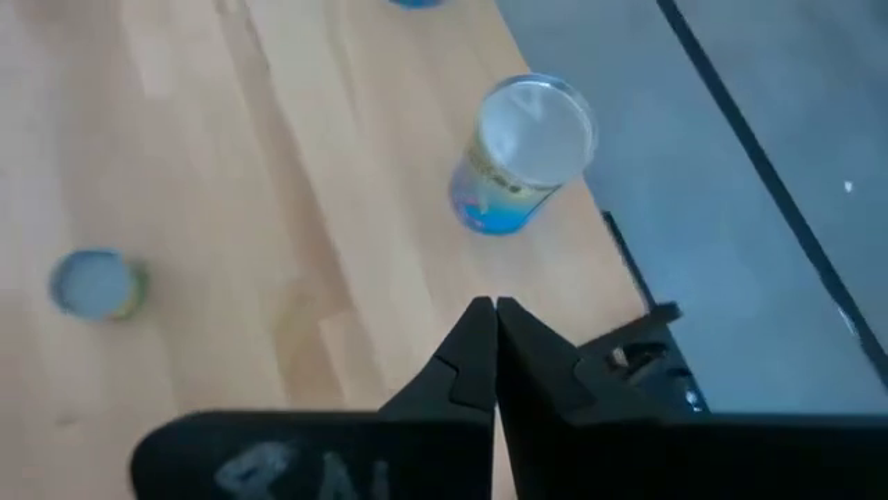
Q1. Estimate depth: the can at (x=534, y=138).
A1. That's 0.254 m.

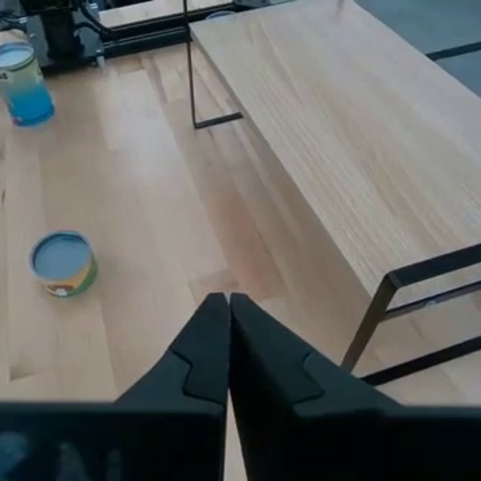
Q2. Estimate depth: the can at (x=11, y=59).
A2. That's 0.584 m.

